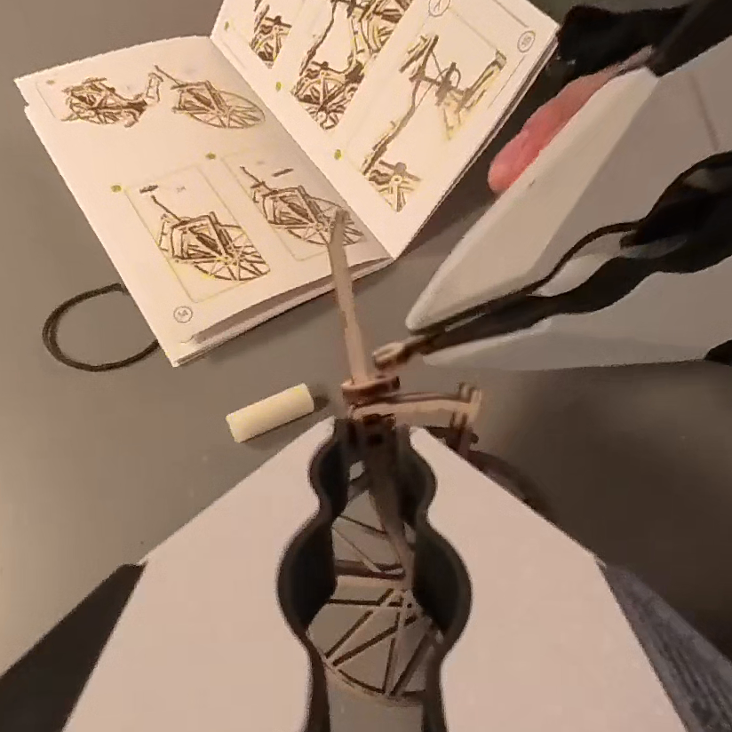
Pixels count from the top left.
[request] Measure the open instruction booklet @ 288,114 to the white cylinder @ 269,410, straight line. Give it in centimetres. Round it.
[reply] Around 15 centimeters, point to point.
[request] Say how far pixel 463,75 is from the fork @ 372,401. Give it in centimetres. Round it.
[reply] 16 centimeters or so.
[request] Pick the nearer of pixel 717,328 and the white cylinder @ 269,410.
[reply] Pretty sure it's pixel 717,328.
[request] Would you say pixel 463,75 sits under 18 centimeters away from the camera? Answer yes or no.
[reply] no
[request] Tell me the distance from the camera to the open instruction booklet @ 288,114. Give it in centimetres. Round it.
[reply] The depth is 32 centimeters.
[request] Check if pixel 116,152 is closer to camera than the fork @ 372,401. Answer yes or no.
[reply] no
